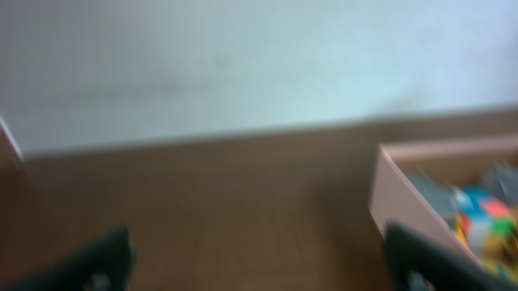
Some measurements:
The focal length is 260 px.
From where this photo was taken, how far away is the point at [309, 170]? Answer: The distance between the lens and the point at [309, 170] is 47.3 cm.
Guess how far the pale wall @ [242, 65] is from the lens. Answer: The camera is separated from the pale wall @ [242, 65] by 56.6 cm.
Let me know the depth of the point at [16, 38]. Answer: From the lens, the point at [16, 38] is about 51.9 cm away.
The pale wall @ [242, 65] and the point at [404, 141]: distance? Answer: The straight-line distance between the pale wall @ [242, 65] and the point at [404, 141] is 37.2 cm.
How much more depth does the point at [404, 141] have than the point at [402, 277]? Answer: The depth gap between the point at [402, 277] and the farther point at [404, 141] is 44.9 cm.
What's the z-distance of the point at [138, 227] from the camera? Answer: In this image, the depth of the point at [138, 227] is roughly 38.3 cm.
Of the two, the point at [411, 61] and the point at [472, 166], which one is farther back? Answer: Looking at the point at [411, 61] and the point at [472, 166], the one further back is the point at [411, 61].
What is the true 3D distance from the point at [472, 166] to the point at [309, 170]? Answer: The vector from the point at [472, 166] to the point at [309, 170] has a length of 23.3 cm.
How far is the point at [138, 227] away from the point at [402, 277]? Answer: The distance separating the point at [138, 227] and the point at [402, 277] is roughly 38.1 cm.
